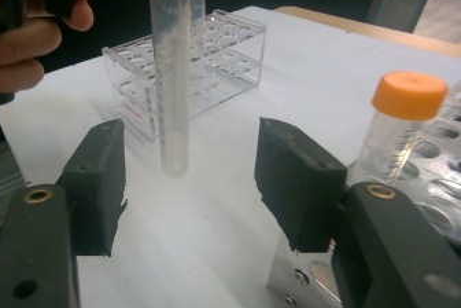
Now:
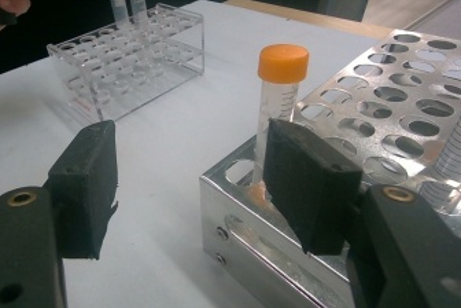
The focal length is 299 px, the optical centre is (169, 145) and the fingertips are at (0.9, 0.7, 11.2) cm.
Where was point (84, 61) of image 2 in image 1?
[141, 67]
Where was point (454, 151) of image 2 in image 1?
out of view
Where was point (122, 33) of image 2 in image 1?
[180, 40]
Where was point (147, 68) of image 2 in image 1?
[202, 77]
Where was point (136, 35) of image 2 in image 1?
[194, 42]
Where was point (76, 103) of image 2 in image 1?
[125, 109]
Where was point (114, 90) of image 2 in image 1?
[168, 98]
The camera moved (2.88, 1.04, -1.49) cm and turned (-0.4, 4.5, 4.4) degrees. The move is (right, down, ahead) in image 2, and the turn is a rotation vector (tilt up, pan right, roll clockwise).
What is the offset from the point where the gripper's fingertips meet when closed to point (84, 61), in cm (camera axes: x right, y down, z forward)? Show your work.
Same point in image 1: (141, 67)
Lens distortion: small
Without the rotation = (141, 67) rotated by (0.4, -4.5, -4.4) degrees = (111, 67)
Disparity in x = 111 − 84 = 27 px
Pixels from centre = 111 − 169 = -58 px
Depth = (focal length × move right − pixels from centre × move ahead) ÷ disparity = (299 × 2.88 − (-58) × (-1.49)) ÷ 27 = (861.12 − 86.42) ÷ 27 = 774.7 ÷ 27 = 28.7 cm
Right of the camera = (x − centre x) × depth ÷ focal length = (84 − 169) × 28.7 ÷ 299 = -8.2 cm
Down from the camera = (y − centre y) × depth ÷ focal length = (61 − 145) × 28.7 ÷ 299 = -8.1 cm
From the fingertips = (right, down, depth) − fingertips = (-8.2, -8.1, 28.7) − (0.9, 0.7, 11.2) = (-9.1, -8.8, 17.5) cm
Would the fingertips close on that exact spot? no
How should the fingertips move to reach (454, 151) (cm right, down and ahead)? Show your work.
Same point in image 1: out of view, so can't triangulate
Estimated depth ≈ 13.2 cm
Right of the camera = (x − centre x) × depth ÷ focal length = (454 − 169) × 13.2 ÷ 299 = 12.6 cm
Down from the camera = (y − centre y) × depth ÷ focal length = (151 − 145) × 13.2 ÷ 299 = 0.3 cm
From the fingertips = (right, down, depth) − fingertips = (12.6, 0.3, 13.2) − (0.9, 0.7, 11.2) = (11.7, -0.4, 2.0) cm
Would the fingertips close on that exact spot? no
